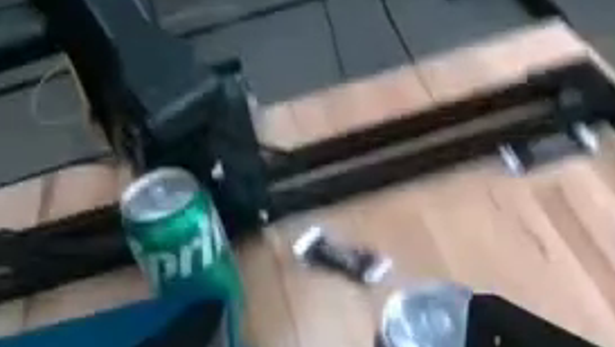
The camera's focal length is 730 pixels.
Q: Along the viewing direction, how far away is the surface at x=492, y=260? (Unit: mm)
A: 554 millimeters
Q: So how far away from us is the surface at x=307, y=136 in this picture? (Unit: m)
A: 0.727 meters
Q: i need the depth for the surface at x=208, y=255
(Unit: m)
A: 0.502 meters
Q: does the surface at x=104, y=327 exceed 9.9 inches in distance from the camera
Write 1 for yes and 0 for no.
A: 1
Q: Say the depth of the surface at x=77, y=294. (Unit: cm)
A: 62.1 centimeters
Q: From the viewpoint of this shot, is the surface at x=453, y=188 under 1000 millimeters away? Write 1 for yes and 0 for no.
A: 1
